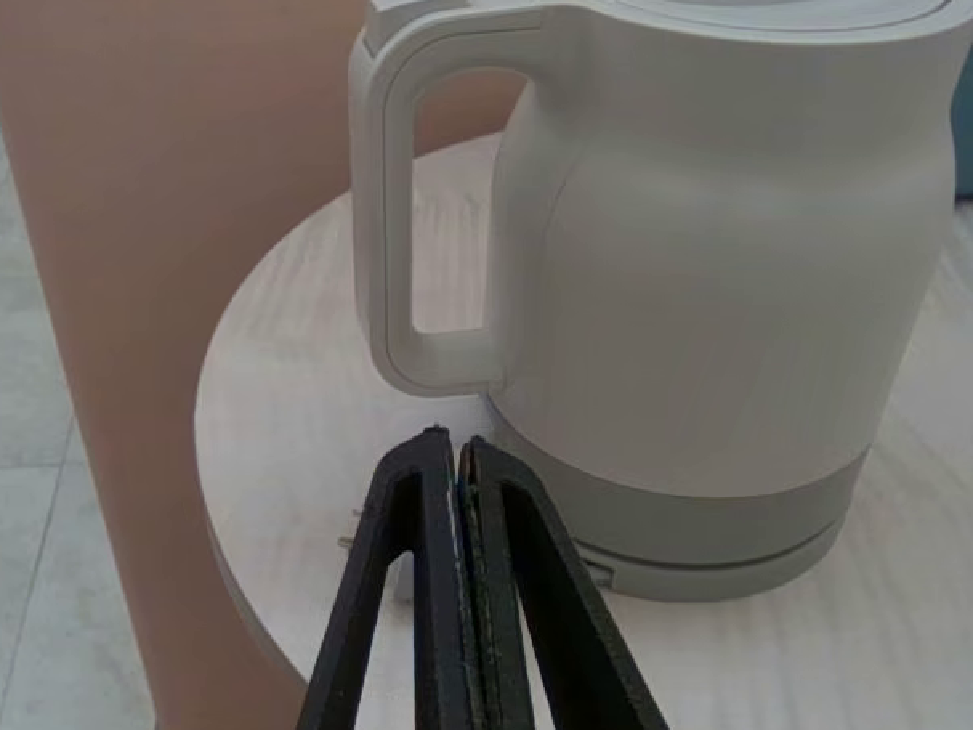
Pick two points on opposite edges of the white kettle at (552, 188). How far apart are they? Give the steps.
Actual size ≈ 17.5 cm
Edges: (352, 126), (921, 304)
Size in pixels = sqrt((921 - 352)^2 + (304 - 126)^2) = 596 px
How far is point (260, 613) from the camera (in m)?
0.365
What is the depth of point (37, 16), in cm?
64.0
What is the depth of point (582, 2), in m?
0.272
